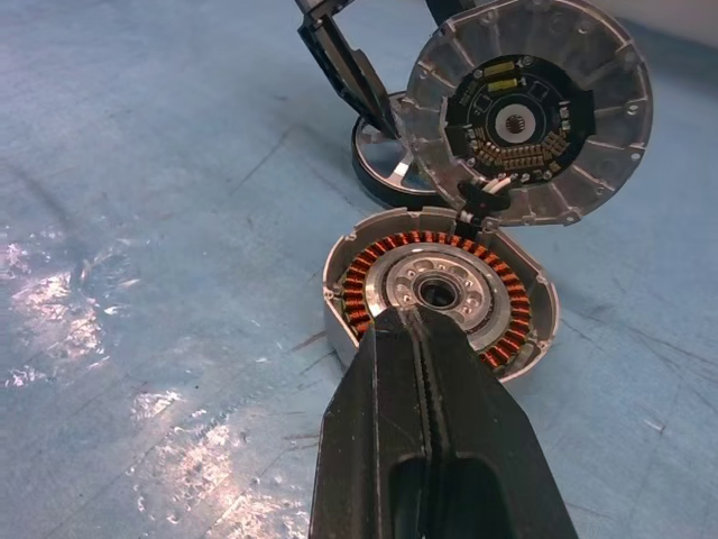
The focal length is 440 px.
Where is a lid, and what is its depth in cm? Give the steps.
Position in the image: (527, 103)
Edge pixels: (398, 112), (652, 112)
Span in pixels = 652 - 398 = 254 px
True span ≈ 8.6 cm
Depth = focal length * true span / span in pixels = 440 * 8.6 / 254 = 14.9 cm
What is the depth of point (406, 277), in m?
0.173
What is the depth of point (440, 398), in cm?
6.8
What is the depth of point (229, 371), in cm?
16.9
